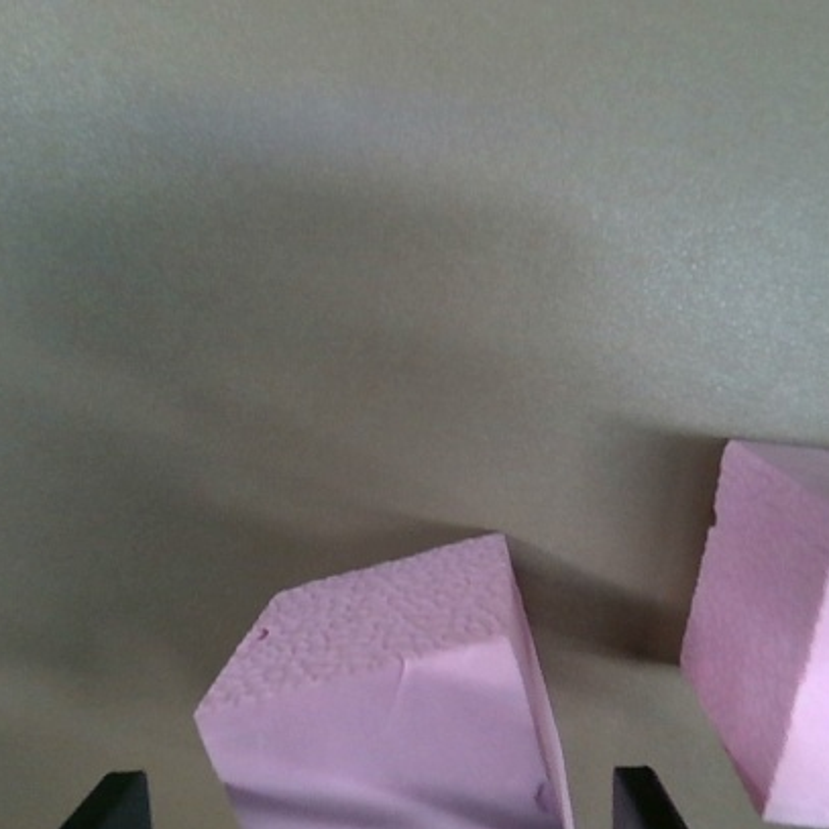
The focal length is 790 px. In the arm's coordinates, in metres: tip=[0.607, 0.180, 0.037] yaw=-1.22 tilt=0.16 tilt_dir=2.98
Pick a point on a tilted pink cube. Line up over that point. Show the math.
Tilted pink cube: pixel (392, 785)
Going straight down, the gripper lands at: (385, 779)
Gap right in the picture ≈ 0.005 m
Gap up in the picture ≈ 0.015 m
Picture right, in the arm's axes = (cos(yaw), sin(yaw)) = (cos(-1.22), sin(-1.22)) = (0.344, -0.939)
Picture up, in the arm's axes = (-sin(yaw), cos(yaw)) = (0.939, 0.344)
Move = gap right · picture right + gap up · picture up = 0.005 · (0.344, -0.939) + 0.015 · (0.939, 0.344) = (0.016, 0.000) m
Target = tip + move = (0.607, 0.180) + (0.016, 0.000) = (0.623, 0.180) m
Distance to move = √(0.016² + 0.000²) = 0.016 m
Lined up before the move (within 0.02 m)? 0.016 < 0.02, so yes
